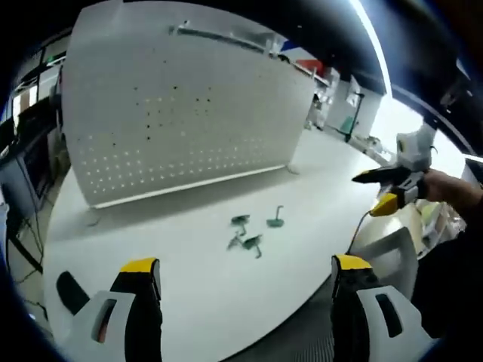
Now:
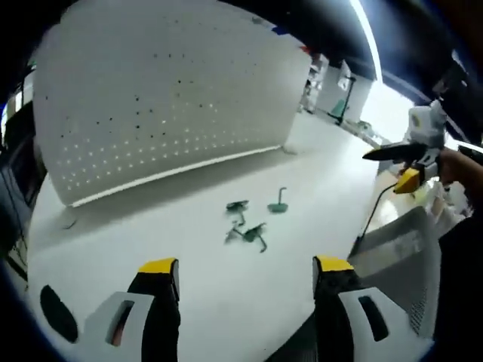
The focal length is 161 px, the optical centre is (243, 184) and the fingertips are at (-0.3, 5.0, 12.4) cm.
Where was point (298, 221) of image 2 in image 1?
[292, 235]
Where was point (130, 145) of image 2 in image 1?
[142, 164]
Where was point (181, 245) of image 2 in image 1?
[189, 249]
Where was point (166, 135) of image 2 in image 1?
[175, 157]
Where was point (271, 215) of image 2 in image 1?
[269, 228]
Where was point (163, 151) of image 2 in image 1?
[170, 171]
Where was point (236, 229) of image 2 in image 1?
[238, 238]
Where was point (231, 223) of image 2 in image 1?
[234, 233]
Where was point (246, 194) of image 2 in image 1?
[249, 209]
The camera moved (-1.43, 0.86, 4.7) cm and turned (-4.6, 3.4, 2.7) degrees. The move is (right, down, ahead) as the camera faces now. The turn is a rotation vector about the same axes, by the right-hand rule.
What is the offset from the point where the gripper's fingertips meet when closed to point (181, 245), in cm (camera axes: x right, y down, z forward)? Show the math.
In image 1: (189, 249)
Lens distortion: small
Without the rotation = (189, 249) rotated by (4.6, -3.4, -2.7) degrees = (183, 238)
Parallax in y = 238 − 245 = -7 px, too small to triangulate
Depth by eye ≈ 21.8 cm
Right of the camera ≈ -9.4 cm
Down from the camera ≈ 9.2 cm
Offset = (right, down, depth) − fingertips = (-9.4, 9.2, 21.8) − (-0.3, 5.0, 12.4) = (-9.1, 4.2, 9.4) cm
Between the fingers? no
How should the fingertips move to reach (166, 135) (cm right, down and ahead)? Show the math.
In image 1: (175, 157)
Lens distortion: significant, but it mostly cancels in the depth
Without the rotation = (175, 157) rotated by (4.6, -3.4, -2.7) degrees = (161, 146)
Parallax in y = 146 − 135 = 11 px
Pixels from centre = 146 − 184 = -38 px
Depth = (focal length × move down − pixels from centre × move ahead) ÷ parallax = (161 × 0.86 − (-38) × 4.7) ÷ 11 = (138.46 − (-178.6)) ÷ 11 = 317.06 ÷ 11 = 28.8 cm
Right of the camera ≈ -15.7 cm
Down from the camera ≈ -9.9 cm
Offset = (right, down, depth) − fingertips = (-15.7, -9.9, 28.8) − (-0.3, 5.0, 12.4) = (-15.4, -14.9, 16.4) cm
Between the fingers? no
